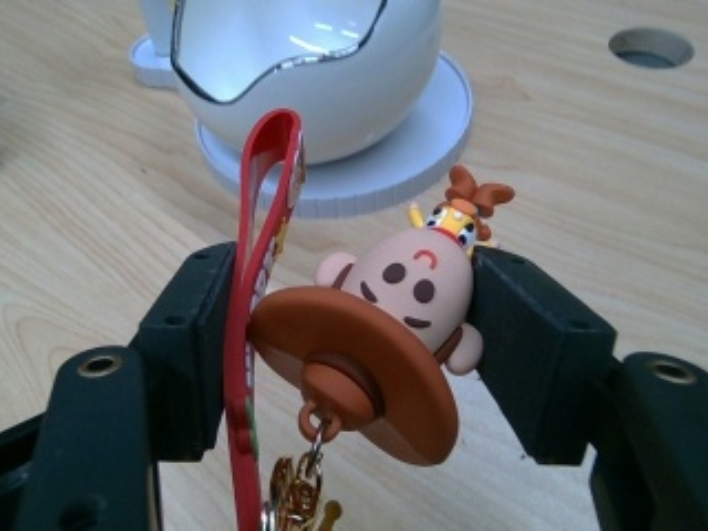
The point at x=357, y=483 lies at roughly 7 in from the camera.
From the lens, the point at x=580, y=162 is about 11 in away.
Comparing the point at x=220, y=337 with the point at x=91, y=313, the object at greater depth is the point at x=91, y=313.
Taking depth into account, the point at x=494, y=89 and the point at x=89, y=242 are 10 in apart.
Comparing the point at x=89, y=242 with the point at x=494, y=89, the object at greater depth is the point at x=494, y=89.
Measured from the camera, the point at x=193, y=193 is 11 in away.
